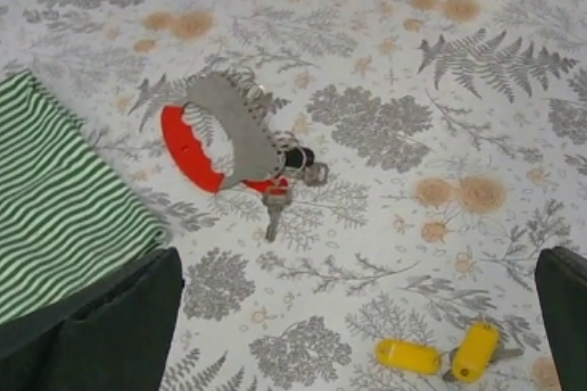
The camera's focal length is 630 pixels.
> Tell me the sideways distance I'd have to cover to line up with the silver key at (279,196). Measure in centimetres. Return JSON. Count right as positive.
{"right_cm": -7}
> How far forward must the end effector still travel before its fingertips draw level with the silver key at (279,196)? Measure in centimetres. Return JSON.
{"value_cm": 26}
